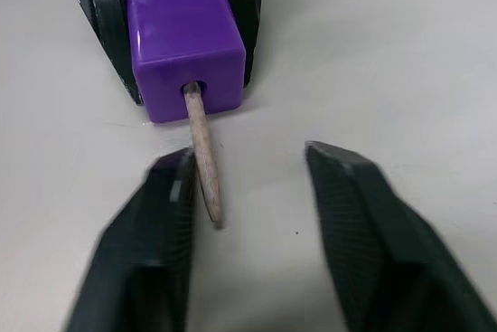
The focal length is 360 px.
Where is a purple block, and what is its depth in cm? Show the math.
Location: (184, 34)
Edge pixels: (132, 58), (242, 41)
Apparent size = sqrt((242 - 132)^2 + (58 - 41)^2) = 111 px
Real size ≈ 3.0 cm
Depth = focal length * real size / apparent size = 360 * 3.0 / 111 = 9.7 cm
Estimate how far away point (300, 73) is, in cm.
12.0
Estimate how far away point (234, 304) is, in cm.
8.3
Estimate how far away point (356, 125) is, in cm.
10.9
